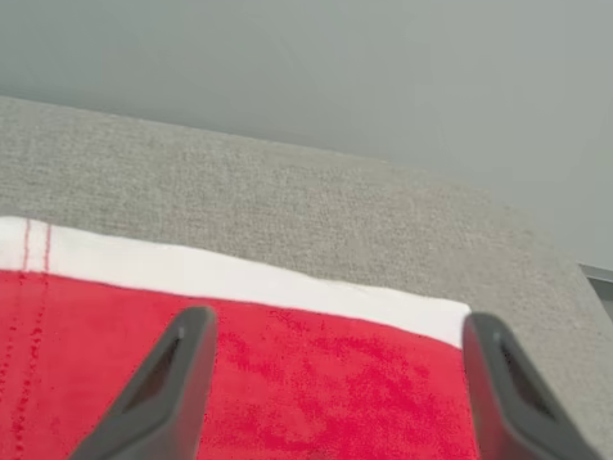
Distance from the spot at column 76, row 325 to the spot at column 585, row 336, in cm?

21.1 centimeters

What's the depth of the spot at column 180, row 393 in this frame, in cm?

I'd estimate 8.5 centimeters.

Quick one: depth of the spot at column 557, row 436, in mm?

74 millimeters or so.

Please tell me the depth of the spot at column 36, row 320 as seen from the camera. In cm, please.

That's 14.3 centimeters.

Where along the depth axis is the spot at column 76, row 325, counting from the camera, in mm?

The spot at column 76, row 325 sits about 146 millimeters away.

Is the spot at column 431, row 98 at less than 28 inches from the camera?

Yes.

